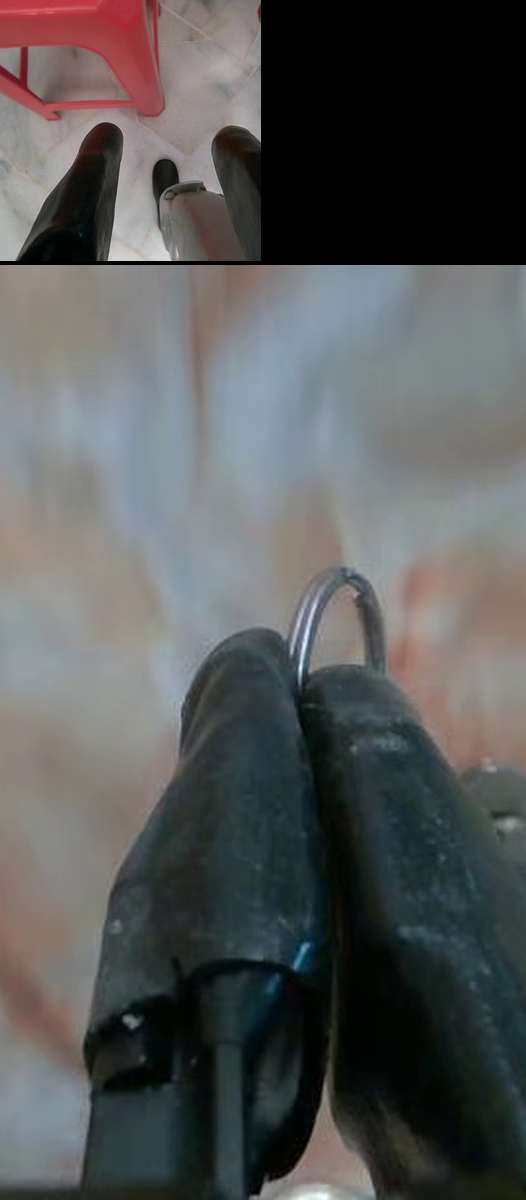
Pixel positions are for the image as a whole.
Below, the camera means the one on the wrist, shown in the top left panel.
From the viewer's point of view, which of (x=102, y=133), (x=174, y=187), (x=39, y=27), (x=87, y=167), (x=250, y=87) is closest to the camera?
(x=87, y=167)

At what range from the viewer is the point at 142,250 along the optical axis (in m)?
0.621

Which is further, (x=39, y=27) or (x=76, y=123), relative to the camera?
(x=76, y=123)

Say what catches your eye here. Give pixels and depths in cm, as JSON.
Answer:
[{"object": "marble floor", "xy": [208, 93], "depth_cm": 63.9}]

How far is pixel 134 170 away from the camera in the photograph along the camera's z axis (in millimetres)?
638

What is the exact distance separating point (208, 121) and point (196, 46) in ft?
0.700

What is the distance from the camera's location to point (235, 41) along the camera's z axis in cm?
63.8

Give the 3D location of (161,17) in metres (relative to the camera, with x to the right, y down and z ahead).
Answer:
(0.089, -0.325, 0.670)

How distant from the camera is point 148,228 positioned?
24.49 inches

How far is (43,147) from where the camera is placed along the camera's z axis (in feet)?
2.199

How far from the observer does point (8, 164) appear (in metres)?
0.680

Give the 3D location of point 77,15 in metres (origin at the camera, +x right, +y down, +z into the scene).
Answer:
(-0.046, -0.100, 0.210)

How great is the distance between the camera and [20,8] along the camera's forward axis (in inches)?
8.46

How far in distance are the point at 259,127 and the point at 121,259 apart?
513 millimetres

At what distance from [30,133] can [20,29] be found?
495mm

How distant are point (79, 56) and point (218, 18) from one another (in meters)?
0.408

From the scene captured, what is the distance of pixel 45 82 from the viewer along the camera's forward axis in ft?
2.242

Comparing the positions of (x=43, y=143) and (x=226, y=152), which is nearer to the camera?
(x=226, y=152)
